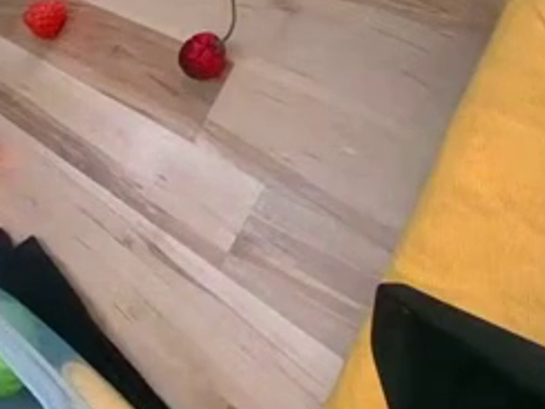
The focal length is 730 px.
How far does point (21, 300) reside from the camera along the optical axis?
38.6 centimetres

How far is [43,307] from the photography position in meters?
0.376

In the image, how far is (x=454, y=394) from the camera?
9.0cm

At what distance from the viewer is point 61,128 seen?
409 mm

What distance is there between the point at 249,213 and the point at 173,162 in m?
0.054

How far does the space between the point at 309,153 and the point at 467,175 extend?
0.073 meters

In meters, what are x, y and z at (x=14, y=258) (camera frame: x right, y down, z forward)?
(-0.147, 0.031, 0.396)

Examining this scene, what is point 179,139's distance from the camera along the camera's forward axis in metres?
0.361

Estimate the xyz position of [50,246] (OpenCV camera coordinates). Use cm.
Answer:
(-12.4, 2.4, 39.1)

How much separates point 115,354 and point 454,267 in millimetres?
167

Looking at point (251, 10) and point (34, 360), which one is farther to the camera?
point (251, 10)

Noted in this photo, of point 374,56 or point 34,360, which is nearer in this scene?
point 34,360

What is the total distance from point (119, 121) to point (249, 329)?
14.1 cm

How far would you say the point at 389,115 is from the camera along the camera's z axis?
30.7cm

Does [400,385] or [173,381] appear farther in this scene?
[173,381]

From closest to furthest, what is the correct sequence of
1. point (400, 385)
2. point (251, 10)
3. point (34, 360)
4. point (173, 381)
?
1. point (400, 385)
2. point (34, 360)
3. point (173, 381)
4. point (251, 10)

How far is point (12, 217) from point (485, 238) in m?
0.269

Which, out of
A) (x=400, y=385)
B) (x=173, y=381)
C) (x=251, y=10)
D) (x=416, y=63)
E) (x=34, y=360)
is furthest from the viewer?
(x=251, y=10)

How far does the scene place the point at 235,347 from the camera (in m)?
0.317

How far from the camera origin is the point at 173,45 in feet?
1.242

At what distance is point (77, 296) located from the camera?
36.8 cm

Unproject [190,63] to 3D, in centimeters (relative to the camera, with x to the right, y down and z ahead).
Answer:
(-4.0, -6.8, 35.0)
